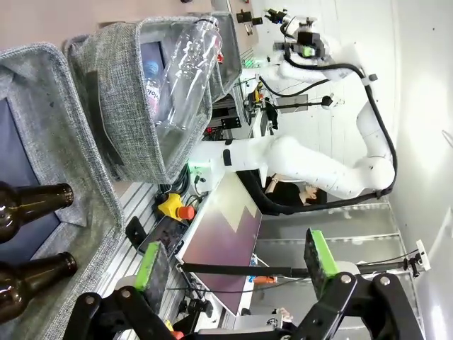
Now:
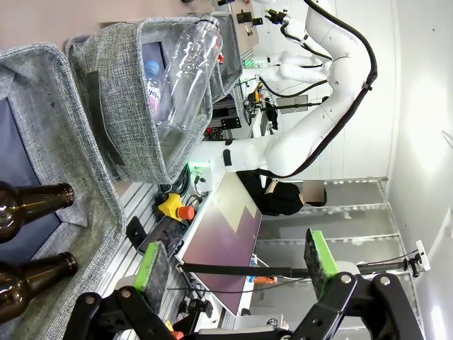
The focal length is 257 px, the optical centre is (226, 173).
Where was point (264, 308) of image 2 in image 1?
[264, 308]
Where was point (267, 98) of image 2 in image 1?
[267, 98]
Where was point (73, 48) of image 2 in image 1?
[72, 48]
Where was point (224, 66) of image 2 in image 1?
[224, 66]
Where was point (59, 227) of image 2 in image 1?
[59, 227]
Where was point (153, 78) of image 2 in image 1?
[152, 77]
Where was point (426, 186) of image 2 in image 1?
[426, 186]
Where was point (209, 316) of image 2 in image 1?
[209, 316]
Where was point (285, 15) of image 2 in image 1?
[285, 14]
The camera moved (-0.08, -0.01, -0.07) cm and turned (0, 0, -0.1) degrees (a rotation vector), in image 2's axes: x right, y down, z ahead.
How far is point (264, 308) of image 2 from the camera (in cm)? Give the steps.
Same point in image 1: (264, 308)
Lens distortion: too large to triangulate
Depth ~ 256.9 cm
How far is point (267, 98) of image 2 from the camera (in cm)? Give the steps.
Same point in image 1: (267, 98)
Lens distortion: small
Without the rotation = (267, 98) rotated by (0, 0, 0.1) degrees = (267, 98)
Parallax in x = 267 - 267 = 0 px, too small to triangulate
Depth ~ 250.0 cm
